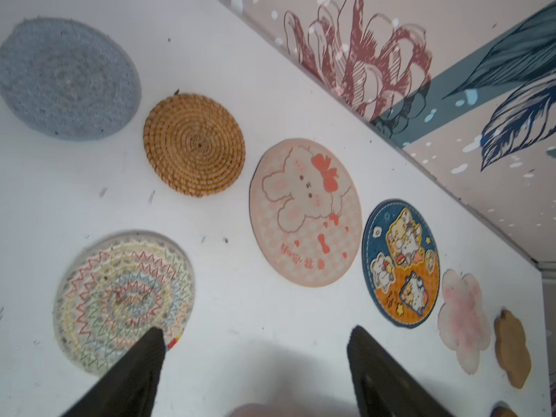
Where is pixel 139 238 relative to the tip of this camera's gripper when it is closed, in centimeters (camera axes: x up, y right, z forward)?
(2.3, -11.5, 10.4)

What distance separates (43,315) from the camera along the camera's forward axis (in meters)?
0.162

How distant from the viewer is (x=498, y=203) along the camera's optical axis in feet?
1.797

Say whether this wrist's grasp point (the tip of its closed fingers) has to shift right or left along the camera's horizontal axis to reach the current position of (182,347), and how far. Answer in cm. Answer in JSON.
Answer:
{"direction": "left", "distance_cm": 7.8}

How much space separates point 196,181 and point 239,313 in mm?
135

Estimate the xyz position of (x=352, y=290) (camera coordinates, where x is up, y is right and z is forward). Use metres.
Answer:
(-0.102, 0.097, 0.327)

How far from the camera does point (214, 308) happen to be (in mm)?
228

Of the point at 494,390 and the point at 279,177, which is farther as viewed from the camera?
the point at 494,390

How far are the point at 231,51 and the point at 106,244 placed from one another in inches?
9.91

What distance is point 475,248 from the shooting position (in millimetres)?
514

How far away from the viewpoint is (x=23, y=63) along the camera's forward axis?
17.5 cm

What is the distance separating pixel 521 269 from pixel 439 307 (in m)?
0.344

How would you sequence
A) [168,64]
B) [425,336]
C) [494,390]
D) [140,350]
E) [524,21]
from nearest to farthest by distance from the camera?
[140,350] < [168,64] < [524,21] < [425,336] < [494,390]

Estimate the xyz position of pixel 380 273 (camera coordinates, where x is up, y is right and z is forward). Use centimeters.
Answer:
(-8.7, 14.5, 35.7)

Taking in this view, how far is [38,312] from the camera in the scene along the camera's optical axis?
0.527 feet

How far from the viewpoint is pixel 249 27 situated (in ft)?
1.015

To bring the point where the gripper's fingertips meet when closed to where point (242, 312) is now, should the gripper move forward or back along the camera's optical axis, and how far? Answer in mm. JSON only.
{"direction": "forward", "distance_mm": 147}

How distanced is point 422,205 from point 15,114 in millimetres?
546

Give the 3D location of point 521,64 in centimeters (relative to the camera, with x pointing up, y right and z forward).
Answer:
(16.9, 30.0, 32.2)

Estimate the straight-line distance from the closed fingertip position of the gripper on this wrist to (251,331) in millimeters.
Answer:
166

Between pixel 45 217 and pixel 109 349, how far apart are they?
0.370 ft

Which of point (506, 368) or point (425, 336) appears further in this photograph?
point (506, 368)

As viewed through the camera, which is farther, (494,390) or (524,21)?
(494,390)

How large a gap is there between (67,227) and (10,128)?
8.6 cm

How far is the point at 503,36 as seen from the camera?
301mm

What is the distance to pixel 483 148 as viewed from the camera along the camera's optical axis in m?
0.441

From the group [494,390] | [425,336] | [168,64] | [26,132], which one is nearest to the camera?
[26,132]
